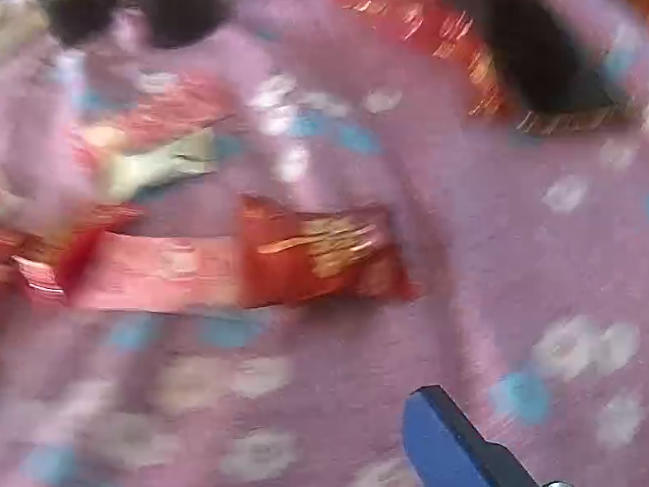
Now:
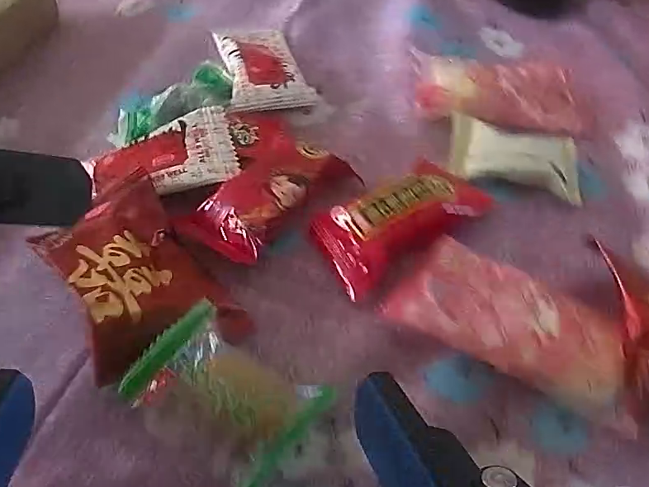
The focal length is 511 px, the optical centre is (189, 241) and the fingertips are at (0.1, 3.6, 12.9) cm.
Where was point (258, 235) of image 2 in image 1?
out of view
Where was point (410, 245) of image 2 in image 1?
[83, 262]
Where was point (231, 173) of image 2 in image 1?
out of view
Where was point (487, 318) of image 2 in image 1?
[131, 283]
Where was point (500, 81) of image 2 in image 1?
[142, 117]
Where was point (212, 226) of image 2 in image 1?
out of view
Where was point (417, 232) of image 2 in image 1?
[81, 252]
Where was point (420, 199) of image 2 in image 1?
[77, 231]
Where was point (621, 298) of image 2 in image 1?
[243, 218]
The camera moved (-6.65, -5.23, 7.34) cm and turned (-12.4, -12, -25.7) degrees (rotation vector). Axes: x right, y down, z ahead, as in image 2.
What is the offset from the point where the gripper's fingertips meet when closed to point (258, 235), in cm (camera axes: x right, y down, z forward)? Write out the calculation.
Match in image 1: out of view, so can't triangulate
Depth by eye ≈ 17.2 cm
Right of the camera = (x - centre x) · depth / focal length = (258 - 189) · 17.2 / 511 = 2.3 cm
Down from the camera = (y - centre y) · depth / focal length = (235 - 241) · 17.2 / 511 = -0.2 cm
Offset = (right, down, depth) - fingertips = (2.3, -0.2, 17.2) - (0.1, 3.6, 12.9) = (2.2, -3.8, 4.3) cm
Between the fingers? no
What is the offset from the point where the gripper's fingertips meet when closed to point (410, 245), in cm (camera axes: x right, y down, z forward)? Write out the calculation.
Match in image 1: (83, 262)
Lens distortion: too large to triangulate
Depth by eye ≈ 15.7 cm
Right of the camera ≈ 7.3 cm
Down from the camera ≈ 0.1 cm
Offset = (right, down, depth) - fingertips = (7.3, 0.1, 15.7) - (0.1, 3.6, 12.9) = (7.2, -3.5, 2.8) cm
Between the fingers? no
